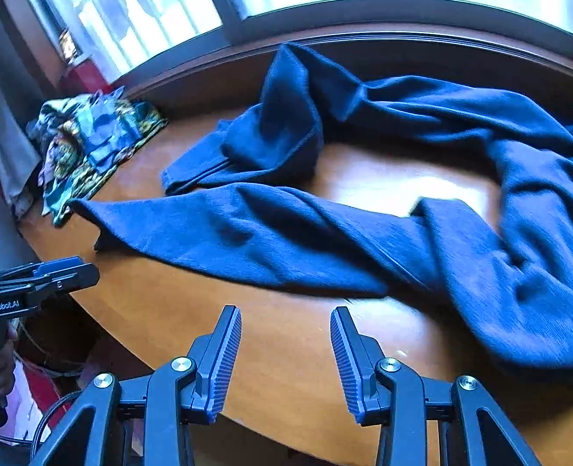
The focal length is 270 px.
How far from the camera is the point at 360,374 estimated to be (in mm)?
72

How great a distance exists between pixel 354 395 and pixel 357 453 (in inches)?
4.05

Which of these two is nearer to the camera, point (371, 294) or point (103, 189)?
point (371, 294)

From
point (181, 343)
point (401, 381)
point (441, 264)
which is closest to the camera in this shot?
point (401, 381)

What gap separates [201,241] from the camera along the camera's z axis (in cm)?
25.4

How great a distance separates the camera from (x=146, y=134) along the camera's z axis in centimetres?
50.3

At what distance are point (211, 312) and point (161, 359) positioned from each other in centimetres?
6.3

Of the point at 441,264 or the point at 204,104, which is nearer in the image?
the point at 441,264

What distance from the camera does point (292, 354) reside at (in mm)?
177

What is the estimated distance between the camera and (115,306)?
0.822ft

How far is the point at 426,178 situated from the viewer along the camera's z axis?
233 mm

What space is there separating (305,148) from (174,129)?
14.05 inches

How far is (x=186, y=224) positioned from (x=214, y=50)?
43.0 centimetres

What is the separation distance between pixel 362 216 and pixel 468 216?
78 millimetres

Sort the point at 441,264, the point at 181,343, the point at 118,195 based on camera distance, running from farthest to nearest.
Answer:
the point at 118,195 > the point at 181,343 > the point at 441,264

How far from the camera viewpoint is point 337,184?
0.260 metres

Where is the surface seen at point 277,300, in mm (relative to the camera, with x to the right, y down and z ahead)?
(-7, 53, 205)

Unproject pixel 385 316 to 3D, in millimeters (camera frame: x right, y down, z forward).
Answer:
(70, 58, 174)

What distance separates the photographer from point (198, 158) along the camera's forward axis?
34.3 cm

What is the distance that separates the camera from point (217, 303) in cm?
21.8

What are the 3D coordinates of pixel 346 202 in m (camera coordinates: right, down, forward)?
(0.055, -0.028, 0.244)

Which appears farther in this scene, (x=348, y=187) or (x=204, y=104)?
(x=204, y=104)

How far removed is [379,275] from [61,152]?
70.6cm
